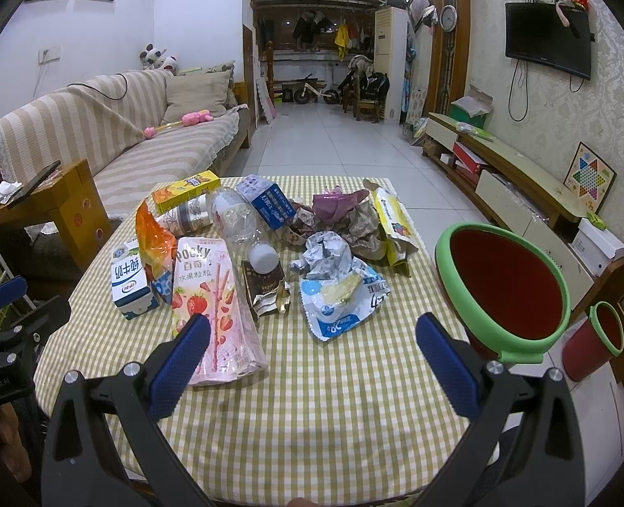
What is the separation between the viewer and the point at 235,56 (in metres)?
1.505

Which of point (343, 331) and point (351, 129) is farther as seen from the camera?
point (351, 129)

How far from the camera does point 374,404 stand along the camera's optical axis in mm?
186

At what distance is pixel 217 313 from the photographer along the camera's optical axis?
0.211 m

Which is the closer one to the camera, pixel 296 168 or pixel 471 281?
pixel 471 281

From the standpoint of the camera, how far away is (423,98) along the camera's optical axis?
225.8 centimetres

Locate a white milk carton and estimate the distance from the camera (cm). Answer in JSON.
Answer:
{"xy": [128, 283], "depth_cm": 23.4}

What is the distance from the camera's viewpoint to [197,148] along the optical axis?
34.32 inches

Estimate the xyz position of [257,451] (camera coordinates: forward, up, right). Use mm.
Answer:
(153, -159, -43)

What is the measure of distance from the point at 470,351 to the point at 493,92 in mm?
2139

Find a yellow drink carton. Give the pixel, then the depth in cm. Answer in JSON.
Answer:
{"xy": [186, 191], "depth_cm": 39.8}

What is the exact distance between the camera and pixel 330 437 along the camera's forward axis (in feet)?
0.540

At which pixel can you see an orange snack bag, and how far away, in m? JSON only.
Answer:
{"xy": [152, 236], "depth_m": 0.251}

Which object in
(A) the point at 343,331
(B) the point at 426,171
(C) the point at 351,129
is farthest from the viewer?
(C) the point at 351,129

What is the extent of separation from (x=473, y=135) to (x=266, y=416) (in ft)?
5.759

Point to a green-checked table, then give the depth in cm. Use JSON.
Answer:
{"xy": [335, 396], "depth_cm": 19.4}

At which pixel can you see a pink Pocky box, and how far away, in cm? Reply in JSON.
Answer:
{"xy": [212, 297], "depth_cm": 21.8}

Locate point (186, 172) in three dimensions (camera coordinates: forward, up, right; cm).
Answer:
(73.2, 26.5, -41.8)

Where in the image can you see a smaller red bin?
(596, 342)

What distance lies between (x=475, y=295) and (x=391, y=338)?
291 mm

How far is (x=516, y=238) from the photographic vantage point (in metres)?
0.328

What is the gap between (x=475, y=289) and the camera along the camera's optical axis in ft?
1.324

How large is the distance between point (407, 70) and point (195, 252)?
3388mm
